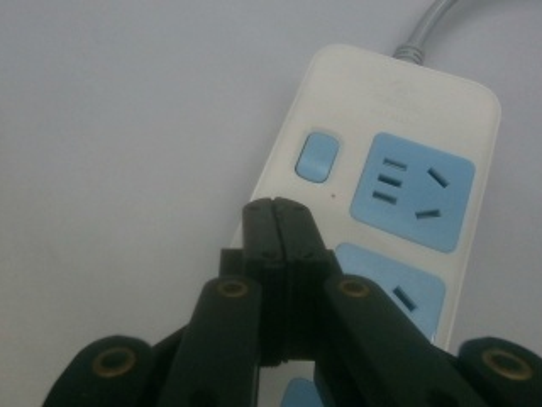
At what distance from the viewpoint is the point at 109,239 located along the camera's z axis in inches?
5.79

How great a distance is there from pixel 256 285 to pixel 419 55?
13.2 cm

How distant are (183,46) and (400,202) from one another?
12.8 cm

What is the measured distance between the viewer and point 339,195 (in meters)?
0.125

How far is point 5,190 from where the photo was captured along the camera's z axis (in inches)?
5.98

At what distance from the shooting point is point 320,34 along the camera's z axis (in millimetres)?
184

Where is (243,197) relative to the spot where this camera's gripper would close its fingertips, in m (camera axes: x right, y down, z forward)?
(-0.011, -0.009, 0.043)

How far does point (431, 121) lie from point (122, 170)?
124mm

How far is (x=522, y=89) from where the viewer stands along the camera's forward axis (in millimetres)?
177

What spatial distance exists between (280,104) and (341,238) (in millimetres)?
78

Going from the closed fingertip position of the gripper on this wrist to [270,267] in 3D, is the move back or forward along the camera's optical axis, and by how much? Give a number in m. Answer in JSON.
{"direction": "back", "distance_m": 0.036}

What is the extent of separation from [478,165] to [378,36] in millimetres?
89

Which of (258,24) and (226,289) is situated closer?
(226,289)

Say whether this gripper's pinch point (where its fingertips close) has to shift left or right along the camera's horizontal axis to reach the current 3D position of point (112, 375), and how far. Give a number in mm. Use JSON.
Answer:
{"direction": "left", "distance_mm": 22}

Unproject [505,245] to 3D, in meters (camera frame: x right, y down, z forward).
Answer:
(0.092, 0.016, 0.153)

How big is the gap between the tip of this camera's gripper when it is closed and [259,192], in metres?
0.017

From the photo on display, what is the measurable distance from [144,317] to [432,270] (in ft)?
0.337

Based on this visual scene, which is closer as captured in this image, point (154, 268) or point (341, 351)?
point (341, 351)

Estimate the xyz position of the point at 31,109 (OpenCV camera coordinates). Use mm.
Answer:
(-114, -45, 165)

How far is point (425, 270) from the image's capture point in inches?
4.61

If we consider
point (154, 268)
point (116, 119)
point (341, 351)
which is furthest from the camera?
point (116, 119)

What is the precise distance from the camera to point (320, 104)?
0.137 metres

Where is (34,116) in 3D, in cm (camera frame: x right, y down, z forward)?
(-11.1, -4.1, 16.4)

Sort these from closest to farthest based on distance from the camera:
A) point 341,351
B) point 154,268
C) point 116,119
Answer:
1. point 341,351
2. point 154,268
3. point 116,119

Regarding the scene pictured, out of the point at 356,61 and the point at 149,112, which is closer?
the point at 356,61

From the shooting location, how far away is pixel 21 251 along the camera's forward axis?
14.4cm

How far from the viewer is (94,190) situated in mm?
154
